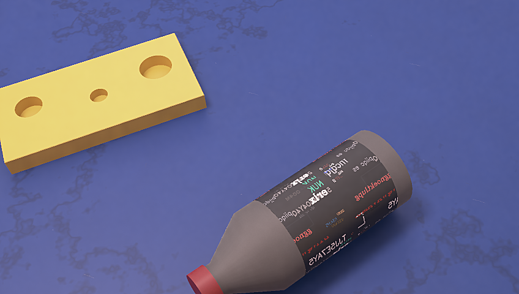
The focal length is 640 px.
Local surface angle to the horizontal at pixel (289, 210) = 4 degrees
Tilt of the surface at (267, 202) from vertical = 65 degrees
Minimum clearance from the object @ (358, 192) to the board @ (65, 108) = 5.3 in
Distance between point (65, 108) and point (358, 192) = 11.3 in
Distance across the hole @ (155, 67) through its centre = 1.2 in
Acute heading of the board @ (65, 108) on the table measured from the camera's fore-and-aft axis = 73 degrees
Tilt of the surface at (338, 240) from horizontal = 76 degrees
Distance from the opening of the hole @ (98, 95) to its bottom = 0.4 in
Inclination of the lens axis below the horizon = 52 degrees
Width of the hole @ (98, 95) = 0.7 in
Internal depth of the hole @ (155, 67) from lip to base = 0.5 in
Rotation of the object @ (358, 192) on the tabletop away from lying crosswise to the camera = 36 degrees
